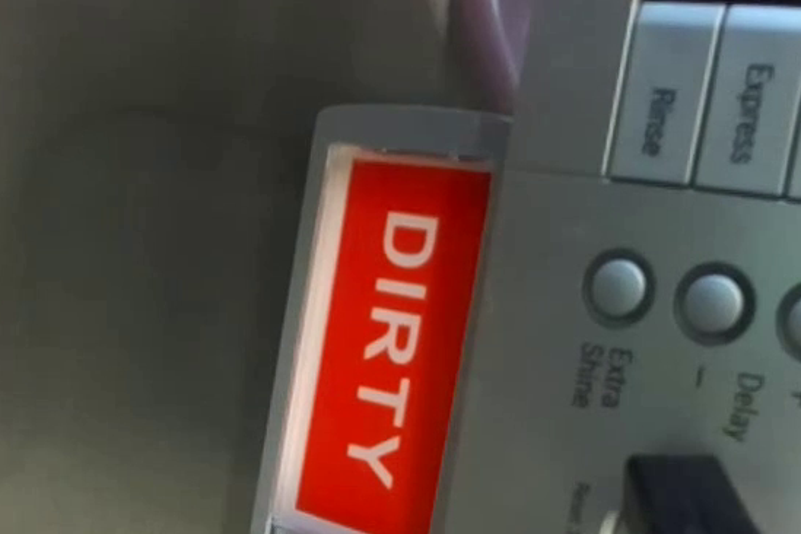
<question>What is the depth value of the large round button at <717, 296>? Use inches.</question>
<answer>It's about 6.9 inches away.</answer>
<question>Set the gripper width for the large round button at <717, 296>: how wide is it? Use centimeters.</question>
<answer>Approximately 1.2 centimeters.</answer>
